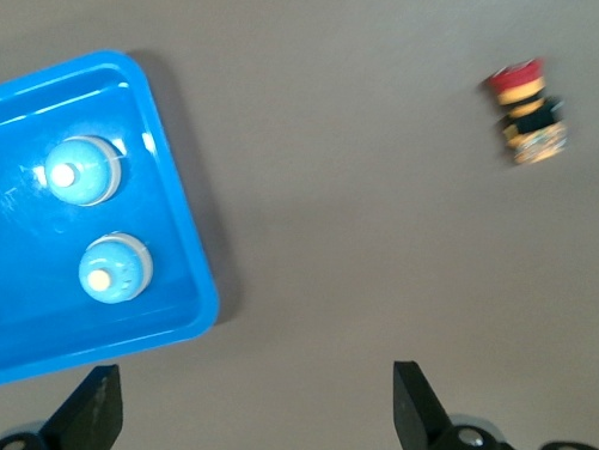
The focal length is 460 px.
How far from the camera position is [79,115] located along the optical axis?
41.6cm

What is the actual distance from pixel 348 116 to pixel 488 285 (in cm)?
20.0

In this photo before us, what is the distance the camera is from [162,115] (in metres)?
0.414

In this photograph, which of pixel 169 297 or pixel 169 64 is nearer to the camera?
pixel 169 64

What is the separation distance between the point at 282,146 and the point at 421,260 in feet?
0.536

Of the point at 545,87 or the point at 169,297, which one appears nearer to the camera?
the point at 545,87

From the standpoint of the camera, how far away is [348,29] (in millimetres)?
387

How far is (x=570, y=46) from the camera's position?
0.378m

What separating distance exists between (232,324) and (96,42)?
0.292m

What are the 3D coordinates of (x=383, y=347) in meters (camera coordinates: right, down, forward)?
(0.079, 0.116, 0.449)

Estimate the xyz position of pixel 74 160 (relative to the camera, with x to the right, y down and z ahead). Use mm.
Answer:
(-193, -55, 389)

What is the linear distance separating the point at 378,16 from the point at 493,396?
36.7 centimetres

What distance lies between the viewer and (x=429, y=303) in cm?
43.6

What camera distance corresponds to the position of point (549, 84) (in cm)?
38.6

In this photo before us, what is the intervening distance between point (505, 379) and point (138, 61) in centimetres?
45.1

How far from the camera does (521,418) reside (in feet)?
1.494

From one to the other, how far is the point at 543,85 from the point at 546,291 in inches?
7.18

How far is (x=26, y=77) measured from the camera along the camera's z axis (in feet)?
1.246

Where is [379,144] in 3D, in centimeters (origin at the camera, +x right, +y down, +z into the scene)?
(7.0, -7.1, 40.7)

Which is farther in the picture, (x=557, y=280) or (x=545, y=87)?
(x=557, y=280)

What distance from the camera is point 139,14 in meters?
0.396
